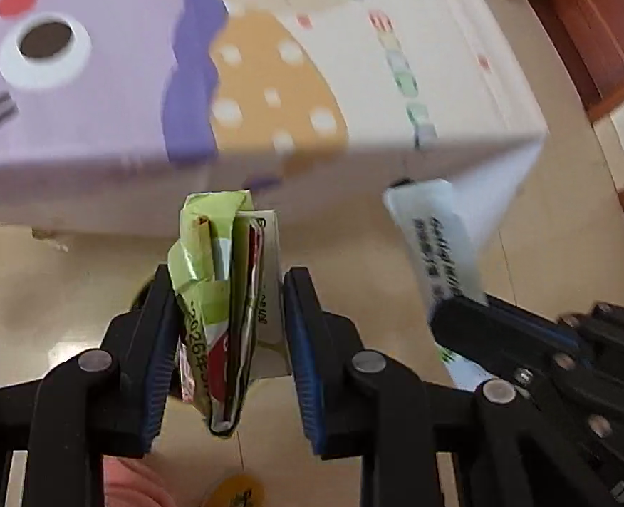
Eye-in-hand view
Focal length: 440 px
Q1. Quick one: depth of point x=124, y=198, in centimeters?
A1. 25.9 cm

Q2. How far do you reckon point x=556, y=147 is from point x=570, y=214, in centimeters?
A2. 26.8 cm

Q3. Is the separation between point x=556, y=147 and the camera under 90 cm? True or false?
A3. False

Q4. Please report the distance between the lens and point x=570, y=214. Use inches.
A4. 52.4 in

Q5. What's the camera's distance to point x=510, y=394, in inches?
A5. 3.0 in

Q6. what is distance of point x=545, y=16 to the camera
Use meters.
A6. 1.720 m

